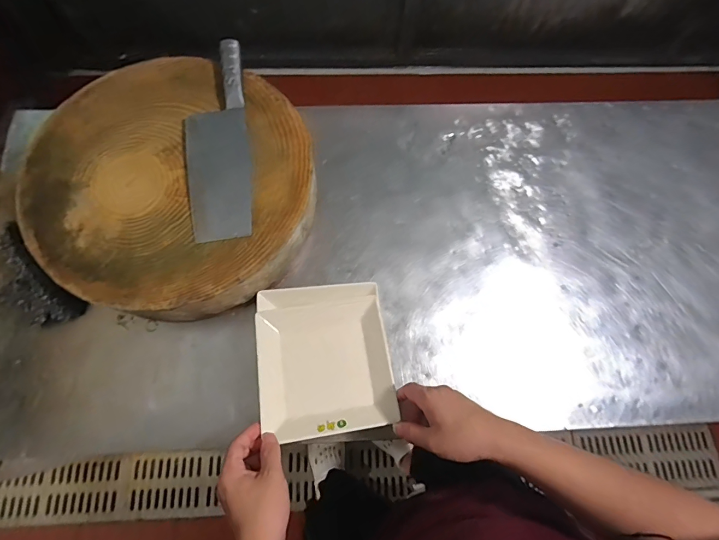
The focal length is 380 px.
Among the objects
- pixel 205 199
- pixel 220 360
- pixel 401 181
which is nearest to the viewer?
pixel 205 199

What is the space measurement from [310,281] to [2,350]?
1.555ft

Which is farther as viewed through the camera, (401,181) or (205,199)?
(401,181)

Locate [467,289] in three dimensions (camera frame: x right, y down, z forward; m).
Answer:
(0.183, 0.034, 0.653)

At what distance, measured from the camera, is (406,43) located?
1.710 metres

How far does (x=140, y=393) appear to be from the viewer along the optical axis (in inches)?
23.24

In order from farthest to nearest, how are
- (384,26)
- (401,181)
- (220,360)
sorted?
1. (384,26)
2. (401,181)
3. (220,360)

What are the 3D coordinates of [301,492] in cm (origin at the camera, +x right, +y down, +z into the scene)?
(-19.4, 74.1, 128.4)

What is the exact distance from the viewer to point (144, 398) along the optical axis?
58.9cm

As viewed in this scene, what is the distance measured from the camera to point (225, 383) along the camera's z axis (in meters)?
0.603

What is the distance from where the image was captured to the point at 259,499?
43.3 centimetres

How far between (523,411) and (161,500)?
49.96 inches

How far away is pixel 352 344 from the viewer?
0.590 meters

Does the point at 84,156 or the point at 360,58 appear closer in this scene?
the point at 84,156

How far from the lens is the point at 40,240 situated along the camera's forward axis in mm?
534

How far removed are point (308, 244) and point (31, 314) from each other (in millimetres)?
441

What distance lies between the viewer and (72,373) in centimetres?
59.5

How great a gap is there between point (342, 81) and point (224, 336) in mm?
1697

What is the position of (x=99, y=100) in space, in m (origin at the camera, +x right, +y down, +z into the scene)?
(-0.405, -0.263, 0.599)

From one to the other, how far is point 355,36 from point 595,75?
1.193 meters

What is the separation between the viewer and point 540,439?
419mm

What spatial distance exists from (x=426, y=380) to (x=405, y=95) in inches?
68.47

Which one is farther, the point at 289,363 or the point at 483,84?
the point at 483,84
